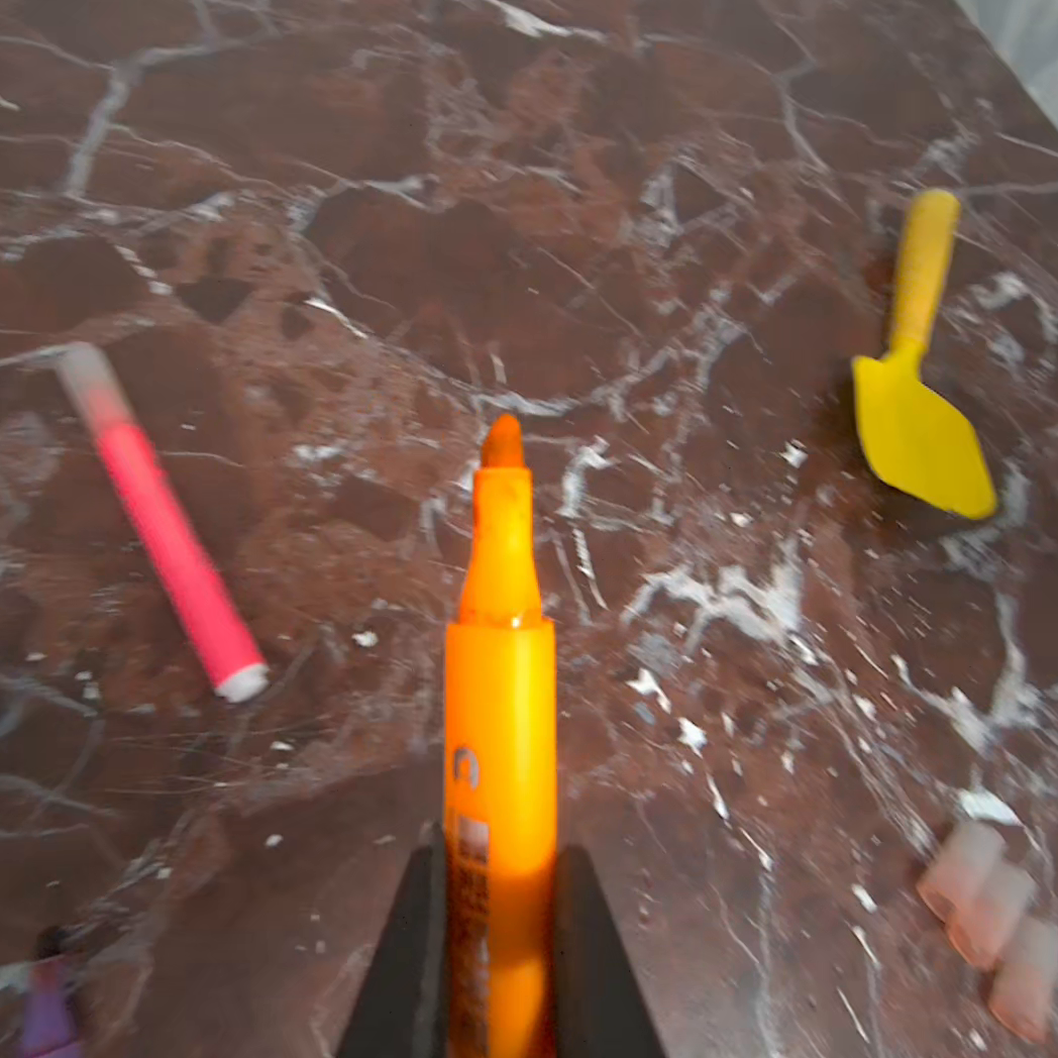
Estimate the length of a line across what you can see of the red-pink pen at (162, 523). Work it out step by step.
Actual size ≈ 13.6 cm
Endpoints: (71, 344), (250, 697)
Apparent size = √((250 − 71)² + (697 − 344)²) = 396 px
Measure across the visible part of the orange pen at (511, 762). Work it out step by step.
Actual size ≈ 1.3 cm
Endpoints: (446, 762), (555, 762)
Apparent size = 555 − 446 = 109 px
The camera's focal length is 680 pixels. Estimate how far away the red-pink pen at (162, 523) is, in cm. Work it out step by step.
Distance = focal length × actual size ÷ apparent size = 680 × 13.6 ÷ 396 = 23.4 cm
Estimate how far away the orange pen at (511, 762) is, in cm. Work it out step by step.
Distance = focal length × actual size ÷ apparent size = 680 × 1.3 ÷ 109 = 8.1 cm
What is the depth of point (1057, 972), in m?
0.26
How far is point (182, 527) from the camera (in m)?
0.23
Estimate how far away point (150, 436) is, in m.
0.25
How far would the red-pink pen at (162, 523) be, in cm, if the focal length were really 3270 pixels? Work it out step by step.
Distance = focal length × actual size ÷ apparent size = 3270 × 13.6 ÷ 396 = 112.3 cm
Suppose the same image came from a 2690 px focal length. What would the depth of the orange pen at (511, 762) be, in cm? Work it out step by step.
Distance = focal length × actual size ÷ apparent size = 2690 × 1.3 ÷ 109 = 32.1 cm
